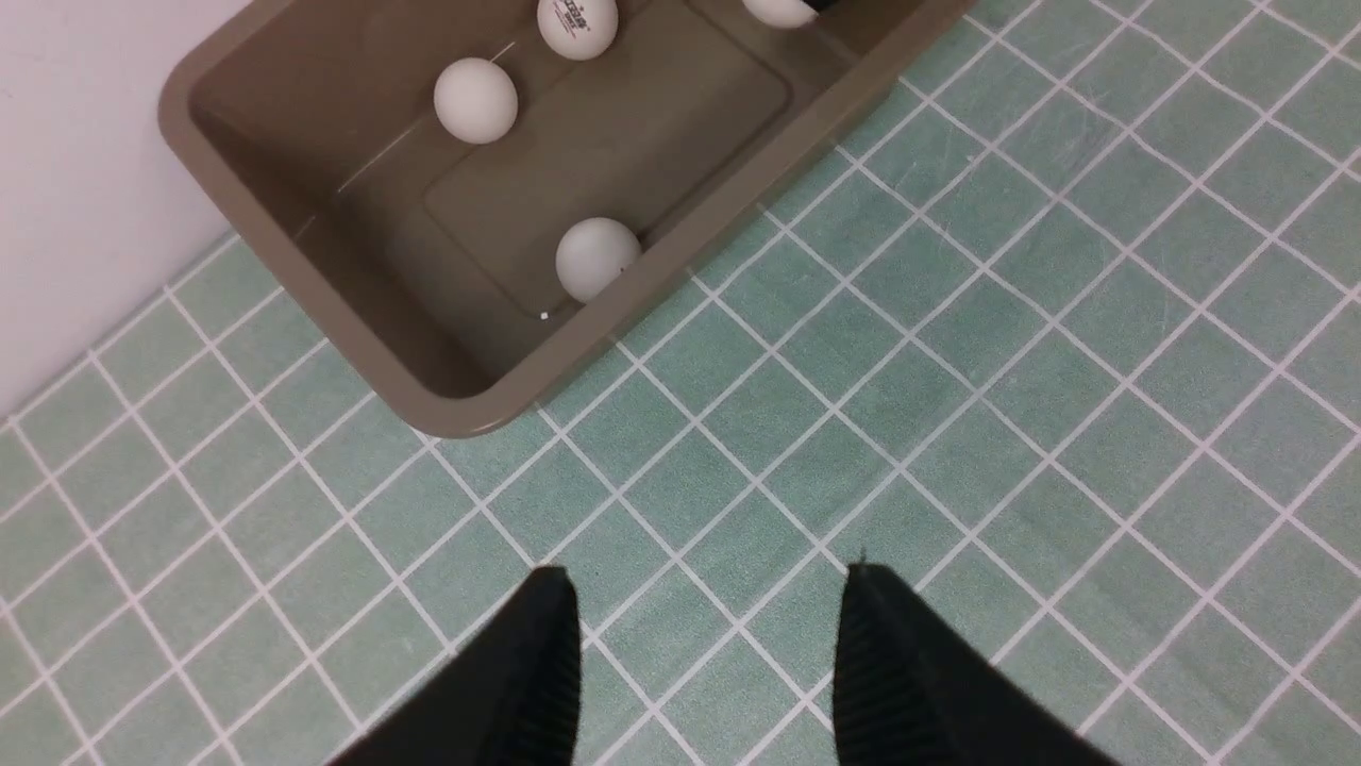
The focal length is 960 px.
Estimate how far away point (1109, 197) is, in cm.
43.5
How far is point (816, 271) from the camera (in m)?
0.44
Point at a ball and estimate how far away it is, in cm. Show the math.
Position in the image: (474, 88)
Edges: (475, 57), (475, 144)
Size in pixels = 144 - 57 = 87 px
Physical size ~ 3.9 cm
Depth = focal length * physical size / size in pixels = 960 * 3.9 / 87 = 43.0 cm
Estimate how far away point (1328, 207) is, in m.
0.42
